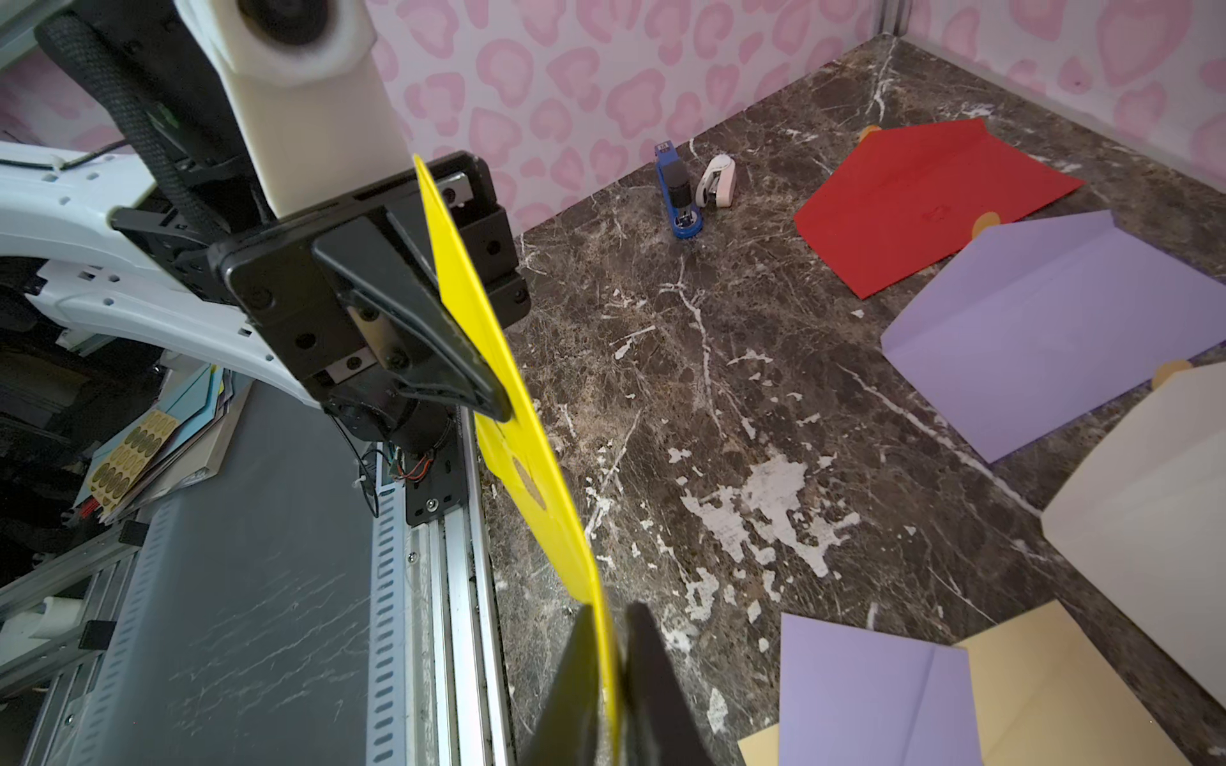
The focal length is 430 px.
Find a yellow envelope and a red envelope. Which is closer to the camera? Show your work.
Yellow envelope: pixel (1057, 711), depth ≈ 25.0 cm
Red envelope: pixel (891, 214), depth ≈ 44.9 cm
Depths: 25.0 < 44.9
Answer: yellow envelope
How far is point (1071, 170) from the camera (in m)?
0.411
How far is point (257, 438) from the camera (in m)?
0.614
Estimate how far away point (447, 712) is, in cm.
35.9
